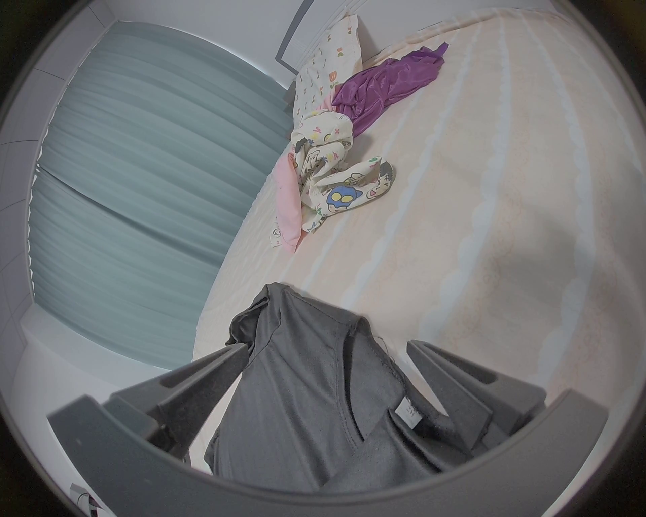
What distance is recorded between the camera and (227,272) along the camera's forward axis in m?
0.778

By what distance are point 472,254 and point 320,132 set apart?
0.738 feet

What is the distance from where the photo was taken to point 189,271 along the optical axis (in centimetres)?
133.0

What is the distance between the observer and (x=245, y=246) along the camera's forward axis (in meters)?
0.657

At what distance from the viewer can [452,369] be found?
54 mm

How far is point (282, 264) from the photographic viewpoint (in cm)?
31.4

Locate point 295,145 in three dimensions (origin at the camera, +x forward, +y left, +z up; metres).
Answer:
(0.233, 0.040, 0.170)

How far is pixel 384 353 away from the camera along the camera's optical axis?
0.382ft

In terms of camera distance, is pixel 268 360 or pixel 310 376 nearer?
pixel 310 376

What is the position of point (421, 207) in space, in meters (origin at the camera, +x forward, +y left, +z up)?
(0.144, -0.090, 0.047)

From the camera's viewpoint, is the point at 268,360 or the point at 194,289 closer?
the point at 268,360

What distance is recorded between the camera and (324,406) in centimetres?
12.8

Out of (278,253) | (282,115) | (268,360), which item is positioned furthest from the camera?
(282,115)

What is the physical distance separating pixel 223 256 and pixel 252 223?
0.882 meters

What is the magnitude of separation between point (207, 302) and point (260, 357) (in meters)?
1.123

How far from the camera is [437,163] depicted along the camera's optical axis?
0.466 feet

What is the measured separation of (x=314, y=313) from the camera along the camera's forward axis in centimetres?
18.0

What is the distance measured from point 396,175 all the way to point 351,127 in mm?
112

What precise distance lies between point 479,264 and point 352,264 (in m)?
0.117

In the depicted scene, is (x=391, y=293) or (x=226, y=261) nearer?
(x=391, y=293)

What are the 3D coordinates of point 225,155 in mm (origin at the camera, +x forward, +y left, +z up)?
(1134, 758, 809)

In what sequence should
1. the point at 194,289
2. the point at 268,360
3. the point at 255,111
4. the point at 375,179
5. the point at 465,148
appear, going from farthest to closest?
the point at 194,289 > the point at 255,111 > the point at 268,360 > the point at 375,179 > the point at 465,148

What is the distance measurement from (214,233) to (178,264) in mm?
443
